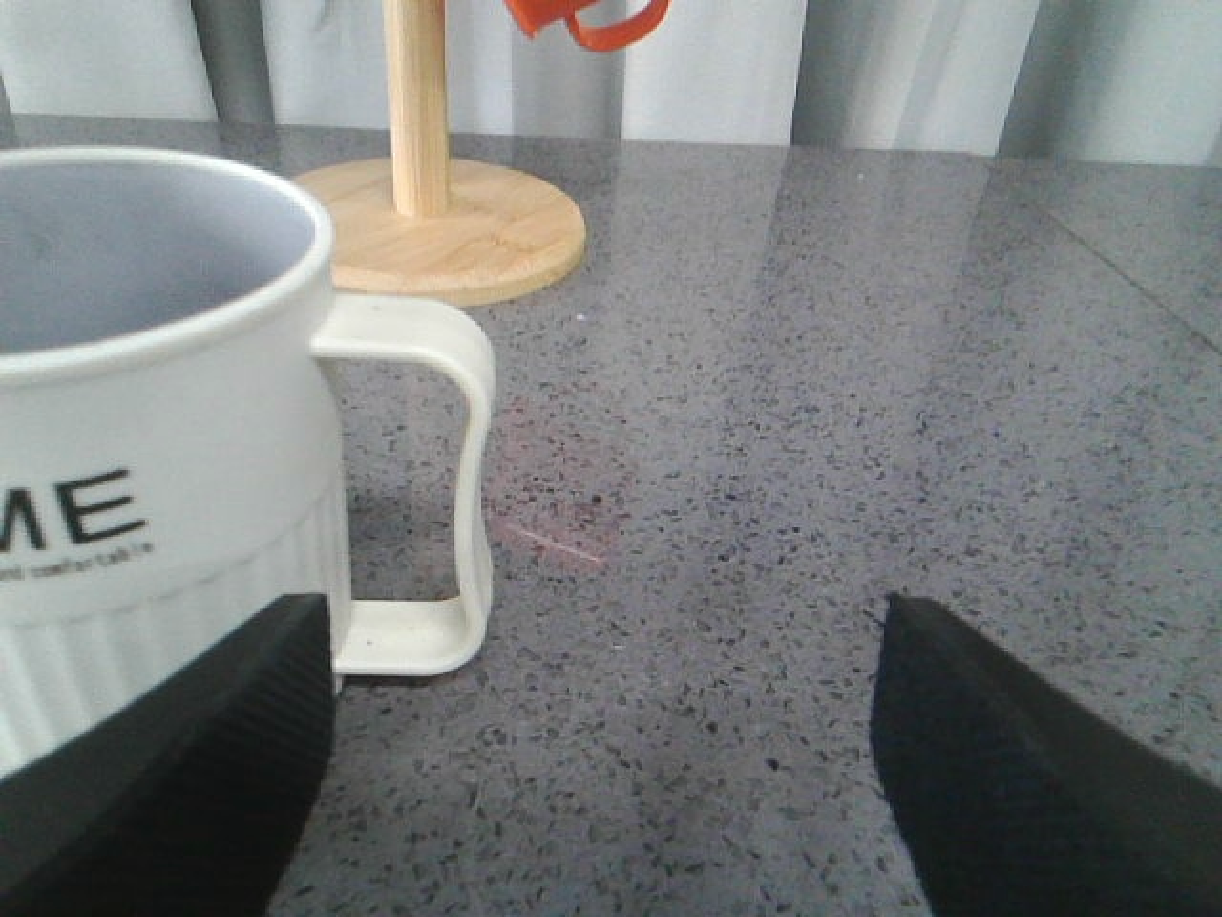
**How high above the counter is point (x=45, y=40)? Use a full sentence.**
Point (x=45, y=40) is 3 cm above the counter.

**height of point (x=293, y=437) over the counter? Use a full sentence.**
Point (x=293, y=437) is 7 cm above the counter.

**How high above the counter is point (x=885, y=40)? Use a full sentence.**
Measured up from the counter, point (x=885, y=40) is at 6 cm.

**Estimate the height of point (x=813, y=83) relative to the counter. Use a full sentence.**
Point (x=813, y=83) is 3 cm above the counter.

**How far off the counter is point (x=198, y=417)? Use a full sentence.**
Measured up from the counter, point (x=198, y=417) is at 8 cm.

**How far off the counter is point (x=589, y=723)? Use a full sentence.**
Relative to the counter, the height of point (x=589, y=723) is 0 cm.

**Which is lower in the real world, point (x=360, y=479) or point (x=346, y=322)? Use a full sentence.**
The one that's lower is point (x=360, y=479).

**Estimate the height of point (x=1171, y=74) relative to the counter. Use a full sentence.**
Measured up from the counter, point (x=1171, y=74) is at 5 cm.

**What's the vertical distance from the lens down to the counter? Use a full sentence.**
The camera is 16 cm above the counter.

